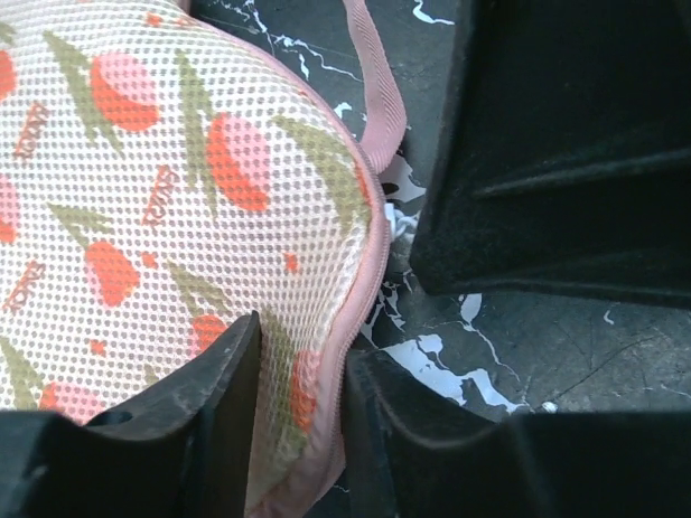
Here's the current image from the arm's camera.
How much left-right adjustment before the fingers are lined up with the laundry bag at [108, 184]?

The TCP must translate sideways to align with the laundry bag at [108, 184], by 6.3 centimetres to the left.

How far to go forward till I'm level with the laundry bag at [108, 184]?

The gripper's remaining advance to be level with the laundry bag at [108, 184] is 4.5 centimetres.

